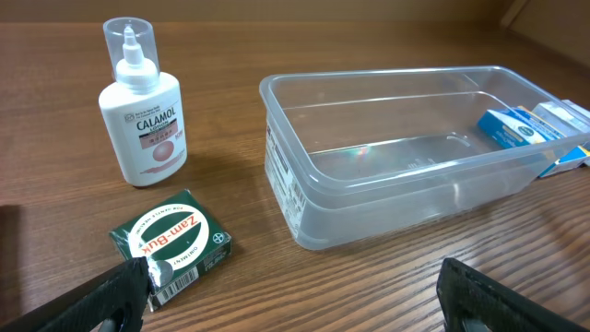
> Starting from the centre of the picture, which direction leads away from the white bottle near column 140, row 102, left or right?
A: left
B: right
B
> Would cropping away the right half of this picture keep the green box near column 175, row 235 in view?
A: no
B: yes
B
